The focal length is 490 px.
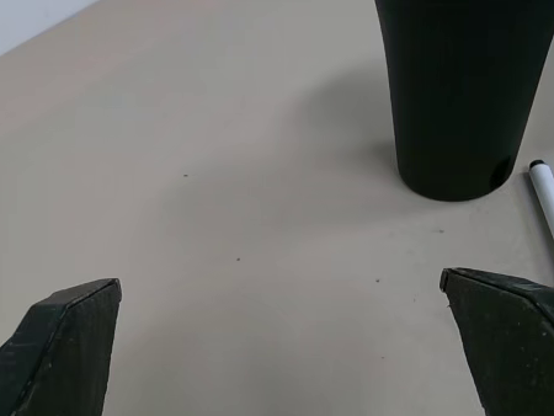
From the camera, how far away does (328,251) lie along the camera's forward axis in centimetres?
22.9

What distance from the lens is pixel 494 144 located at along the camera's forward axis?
21.3cm

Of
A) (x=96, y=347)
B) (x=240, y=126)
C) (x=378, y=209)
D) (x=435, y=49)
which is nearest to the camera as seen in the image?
(x=96, y=347)

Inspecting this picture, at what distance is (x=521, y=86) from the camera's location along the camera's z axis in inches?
7.70

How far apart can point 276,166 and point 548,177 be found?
0.131m

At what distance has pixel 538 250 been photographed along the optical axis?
210 mm

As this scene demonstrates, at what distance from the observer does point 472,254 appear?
0.704ft

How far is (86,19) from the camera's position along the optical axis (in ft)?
1.556

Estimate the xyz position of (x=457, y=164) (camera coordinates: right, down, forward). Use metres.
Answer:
(0.078, -0.019, 0.220)

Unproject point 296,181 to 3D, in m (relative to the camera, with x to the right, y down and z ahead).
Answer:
(0.010, -0.014, 0.264)

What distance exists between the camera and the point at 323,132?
0.941 feet

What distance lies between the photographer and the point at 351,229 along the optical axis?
0.236m

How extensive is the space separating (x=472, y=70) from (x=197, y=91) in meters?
0.206

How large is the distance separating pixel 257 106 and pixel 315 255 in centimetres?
12.8

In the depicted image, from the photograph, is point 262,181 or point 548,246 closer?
point 548,246

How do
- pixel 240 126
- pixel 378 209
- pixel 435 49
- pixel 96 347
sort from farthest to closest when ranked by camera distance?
pixel 240 126, pixel 378 209, pixel 435 49, pixel 96 347

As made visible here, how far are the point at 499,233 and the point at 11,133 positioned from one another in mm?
336

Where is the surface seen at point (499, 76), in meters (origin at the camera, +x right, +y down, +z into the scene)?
(0.081, -0.048, 0.188)

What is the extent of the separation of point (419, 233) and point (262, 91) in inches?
6.03

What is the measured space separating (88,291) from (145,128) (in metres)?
0.255

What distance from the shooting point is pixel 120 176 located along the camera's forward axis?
0.296m

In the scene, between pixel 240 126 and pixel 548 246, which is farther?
pixel 240 126

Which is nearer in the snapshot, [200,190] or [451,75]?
[451,75]
